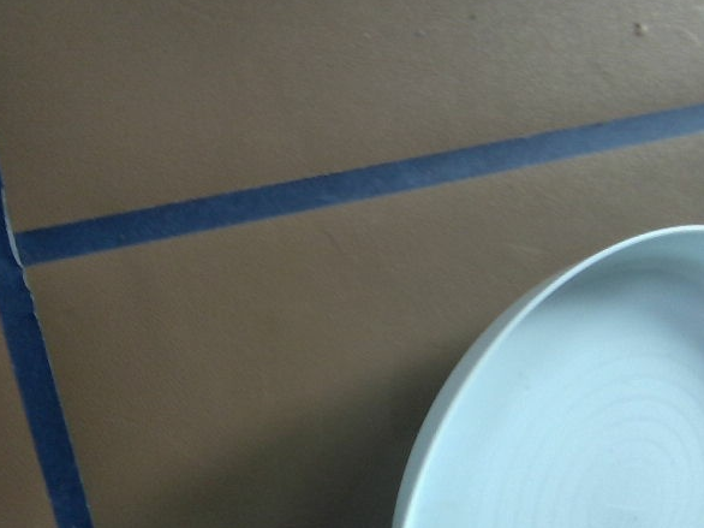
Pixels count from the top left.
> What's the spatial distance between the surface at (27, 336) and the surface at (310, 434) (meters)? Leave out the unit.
0.101
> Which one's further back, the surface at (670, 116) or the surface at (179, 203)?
surface at (670, 116)
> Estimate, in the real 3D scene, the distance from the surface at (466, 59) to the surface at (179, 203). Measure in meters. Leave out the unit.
0.118
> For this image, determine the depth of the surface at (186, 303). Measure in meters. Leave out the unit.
0.195
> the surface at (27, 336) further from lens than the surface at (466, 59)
No
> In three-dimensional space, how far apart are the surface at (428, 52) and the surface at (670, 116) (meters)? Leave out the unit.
0.109
